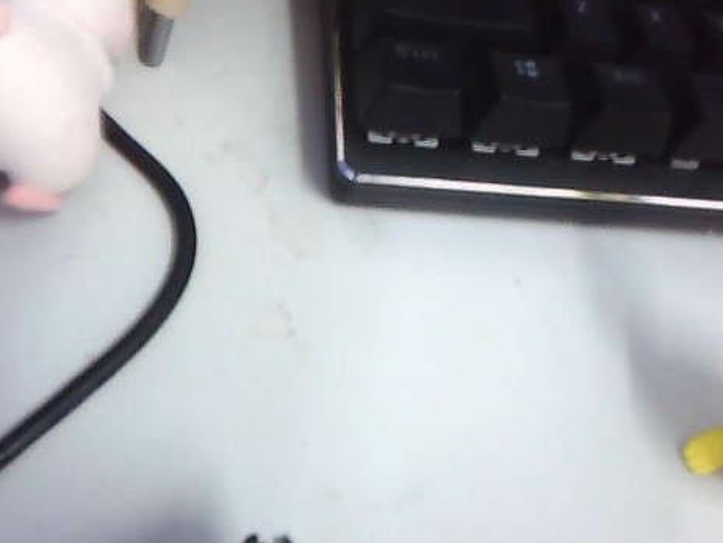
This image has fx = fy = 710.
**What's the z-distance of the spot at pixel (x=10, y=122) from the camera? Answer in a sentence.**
From where the picture was taken, the spot at pixel (x=10, y=122) is about 119 mm away.

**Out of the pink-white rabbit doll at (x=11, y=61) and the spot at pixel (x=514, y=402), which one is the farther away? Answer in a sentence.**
Between the pink-white rabbit doll at (x=11, y=61) and the spot at pixel (x=514, y=402), the more distant from the lens is the spot at pixel (x=514, y=402).

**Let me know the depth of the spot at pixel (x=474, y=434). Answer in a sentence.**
From the viewpoint of this photo, the spot at pixel (x=474, y=434) is 142 mm away.

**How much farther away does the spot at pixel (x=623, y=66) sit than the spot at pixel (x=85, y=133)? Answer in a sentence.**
Taking the spot at pixel (x=85, y=133) as the reference, the spot at pixel (x=623, y=66) is farther away by 26 mm.

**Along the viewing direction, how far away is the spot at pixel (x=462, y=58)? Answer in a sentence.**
The spot at pixel (x=462, y=58) is at a depth of 147 mm.

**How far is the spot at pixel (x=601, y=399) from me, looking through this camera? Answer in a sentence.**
Along the camera's viewing axis, the spot at pixel (x=601, y=399) is 154 mm out.

